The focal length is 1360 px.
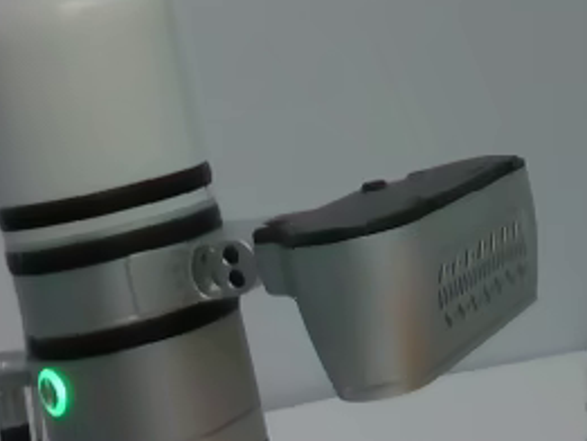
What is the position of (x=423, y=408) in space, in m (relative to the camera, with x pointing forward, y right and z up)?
(0.856, 0.081, -0.117)

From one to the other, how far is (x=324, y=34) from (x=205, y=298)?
513mm

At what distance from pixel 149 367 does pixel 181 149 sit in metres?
0.059

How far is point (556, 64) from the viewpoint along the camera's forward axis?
3.002 ft

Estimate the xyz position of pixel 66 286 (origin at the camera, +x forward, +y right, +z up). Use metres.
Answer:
(0.371, -0.060, -0.017)

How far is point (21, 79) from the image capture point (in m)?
0.367

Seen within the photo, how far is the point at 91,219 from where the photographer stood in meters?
0.367

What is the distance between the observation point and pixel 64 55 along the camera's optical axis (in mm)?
364

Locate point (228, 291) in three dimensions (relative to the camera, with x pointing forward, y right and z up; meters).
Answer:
(0.375, -0.018, -0.019)

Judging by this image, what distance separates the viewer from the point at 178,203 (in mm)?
373

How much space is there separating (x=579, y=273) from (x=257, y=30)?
29.3cm

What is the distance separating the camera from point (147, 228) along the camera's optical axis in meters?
0.368

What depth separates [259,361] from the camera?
905mm

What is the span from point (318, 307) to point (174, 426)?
0.172 feet

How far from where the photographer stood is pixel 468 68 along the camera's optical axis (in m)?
0.898

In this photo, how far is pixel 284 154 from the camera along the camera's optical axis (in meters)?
0.876
